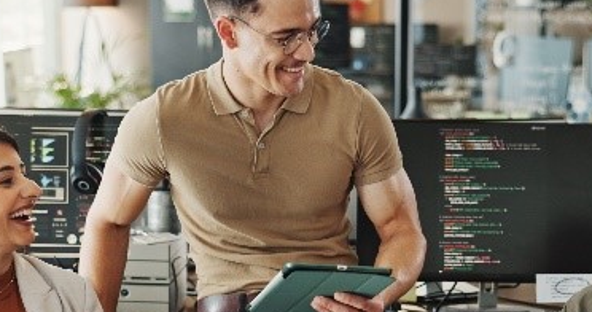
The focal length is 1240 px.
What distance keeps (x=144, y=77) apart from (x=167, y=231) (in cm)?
409

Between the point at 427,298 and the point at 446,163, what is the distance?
42cm

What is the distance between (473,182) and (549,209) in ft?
0.66

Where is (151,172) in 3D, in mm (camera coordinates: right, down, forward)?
(-311, 36, 2696)

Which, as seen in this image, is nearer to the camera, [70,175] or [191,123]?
[191,123]

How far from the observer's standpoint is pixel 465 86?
666cm

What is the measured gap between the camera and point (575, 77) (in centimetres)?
661

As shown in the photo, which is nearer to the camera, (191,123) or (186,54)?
(191,123)

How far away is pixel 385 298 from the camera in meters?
2.63

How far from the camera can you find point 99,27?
750cm

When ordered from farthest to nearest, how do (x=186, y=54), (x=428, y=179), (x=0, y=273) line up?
(x=186, y=54)
(x=428, y=179)
(x=0, y=273)

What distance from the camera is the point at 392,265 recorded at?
271cm

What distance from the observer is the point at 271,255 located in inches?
103

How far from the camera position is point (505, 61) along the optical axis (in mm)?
6649

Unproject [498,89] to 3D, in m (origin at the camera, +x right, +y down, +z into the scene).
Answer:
(1.09, -0.35, 6.68)

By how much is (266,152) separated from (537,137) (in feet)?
2.62

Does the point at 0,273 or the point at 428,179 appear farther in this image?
the point at 428,179

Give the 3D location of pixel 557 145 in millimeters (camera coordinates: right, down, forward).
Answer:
(648, -26, 3069)

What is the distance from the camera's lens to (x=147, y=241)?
10.1 ft

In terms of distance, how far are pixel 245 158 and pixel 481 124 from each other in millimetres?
727

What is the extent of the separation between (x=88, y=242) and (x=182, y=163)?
30 cm

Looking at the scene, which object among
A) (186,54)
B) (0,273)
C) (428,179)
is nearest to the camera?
(0,273)

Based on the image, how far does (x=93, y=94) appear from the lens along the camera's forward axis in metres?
6.74
